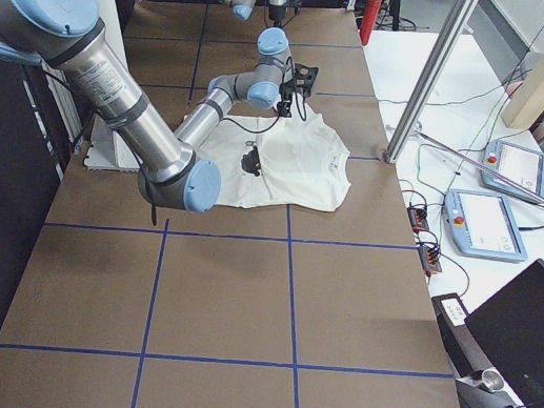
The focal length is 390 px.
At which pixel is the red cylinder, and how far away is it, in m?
(366, 27), 2.046 m
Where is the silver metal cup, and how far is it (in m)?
(489, 380), 1.066 m
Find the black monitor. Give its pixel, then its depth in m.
(514, 328), 0.875 m
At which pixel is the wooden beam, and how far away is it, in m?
(535, 93), 1.586 m
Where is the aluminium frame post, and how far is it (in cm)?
(454, 33), 104.2 cm
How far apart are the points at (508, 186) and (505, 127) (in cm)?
44.1
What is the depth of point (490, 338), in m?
0.95
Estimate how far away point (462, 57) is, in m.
2.06
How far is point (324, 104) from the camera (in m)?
1.64
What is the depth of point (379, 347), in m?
1.03
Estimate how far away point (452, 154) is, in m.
1.60
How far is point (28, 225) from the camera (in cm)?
124.8
